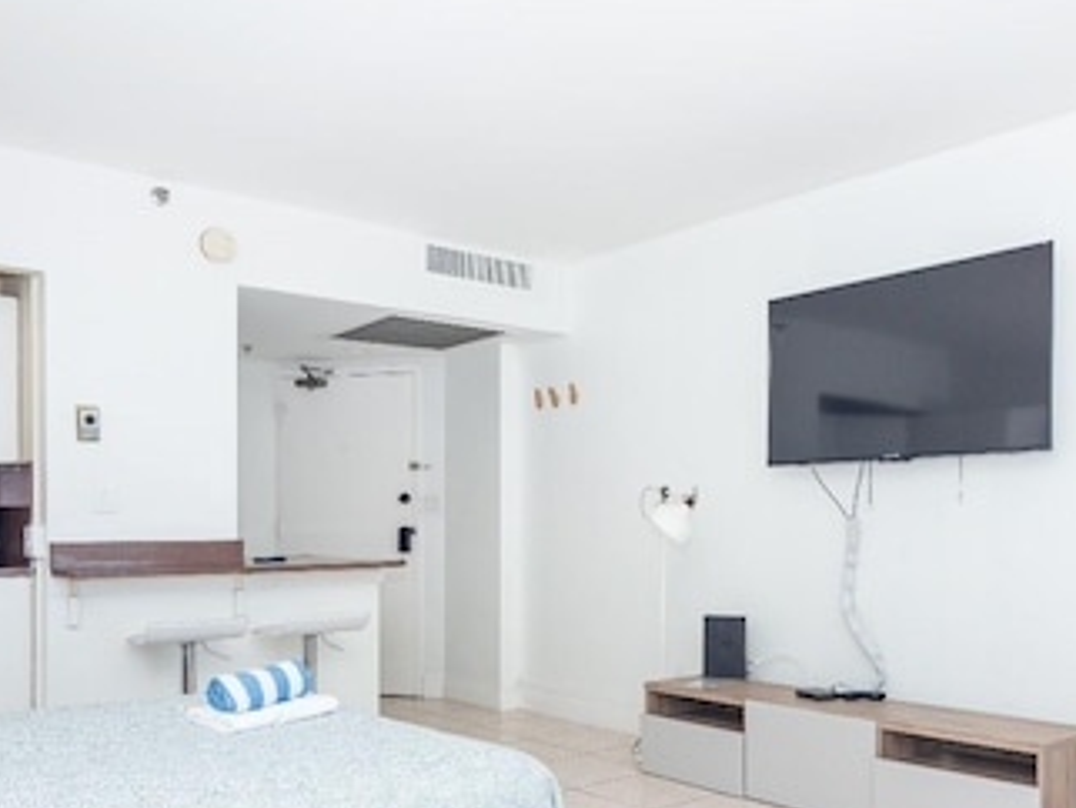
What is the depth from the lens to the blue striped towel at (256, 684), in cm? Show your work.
Opposite edges: (202, 699), (311, 677)
Real size across the line of sight ≈ 28.9 cm
Size in pixels = sqrt((311 - 202)^2 + (699 - 677)^2) = 111 px
Focal length ≈ 1060 px
Depth = focal length * real size / size in pixels = 1060 * 28.9 / 111 = 276.0 cm
